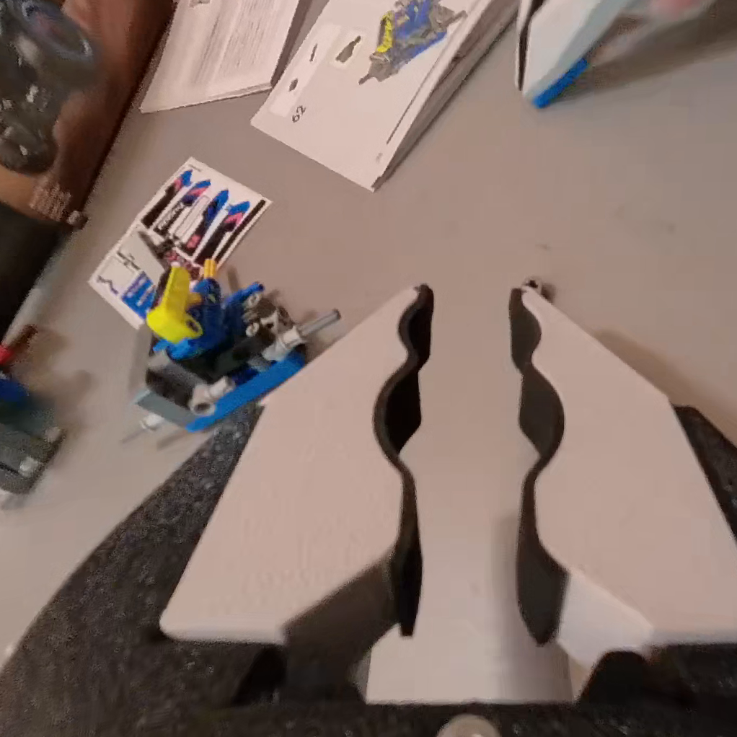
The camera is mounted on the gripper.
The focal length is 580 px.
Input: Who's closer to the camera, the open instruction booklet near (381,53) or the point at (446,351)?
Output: point at (446,351)
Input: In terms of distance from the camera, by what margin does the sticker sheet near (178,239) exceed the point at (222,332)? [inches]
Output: 3.3
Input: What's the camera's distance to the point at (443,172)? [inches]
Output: 9.2
